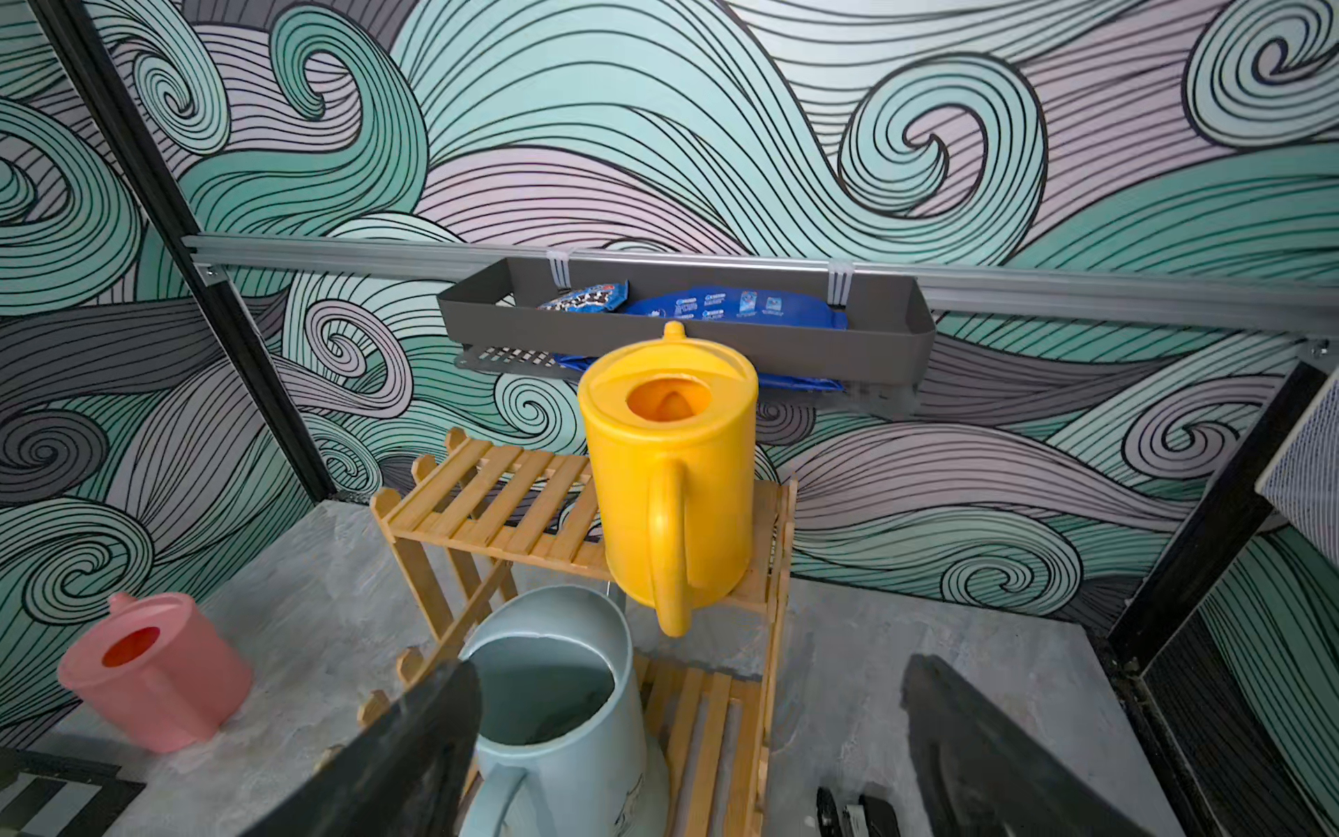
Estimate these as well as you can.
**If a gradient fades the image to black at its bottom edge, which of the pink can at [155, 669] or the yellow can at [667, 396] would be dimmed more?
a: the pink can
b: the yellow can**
a

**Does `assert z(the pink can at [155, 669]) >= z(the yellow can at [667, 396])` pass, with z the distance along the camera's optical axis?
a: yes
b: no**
a

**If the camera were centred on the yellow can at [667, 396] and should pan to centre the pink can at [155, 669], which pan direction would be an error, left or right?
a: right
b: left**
a

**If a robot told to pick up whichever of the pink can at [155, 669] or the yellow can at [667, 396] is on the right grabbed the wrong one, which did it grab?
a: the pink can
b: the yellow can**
a

